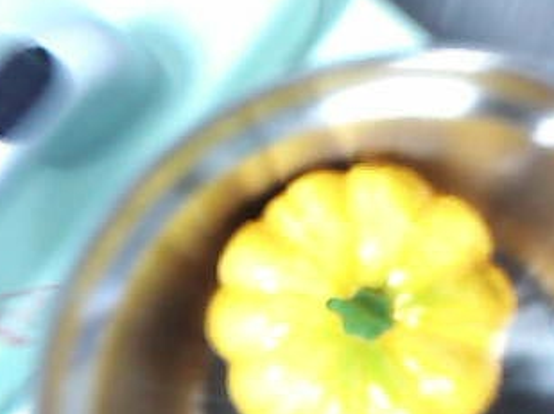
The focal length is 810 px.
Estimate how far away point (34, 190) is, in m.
0.200
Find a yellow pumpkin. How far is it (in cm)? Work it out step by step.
Pixel: (361, 309)
Opposite edges: (228, 369), (491, 260)
Span in pixels = √((491 − 228)² + (369 − 260)²) = 285 px
Real span ≈ 7.0 cm
Depth = focal length × real span / span in pixels = 810 × 7.0 / 285 = 19.9 cm
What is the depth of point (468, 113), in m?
0.168
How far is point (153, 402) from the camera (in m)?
0.205
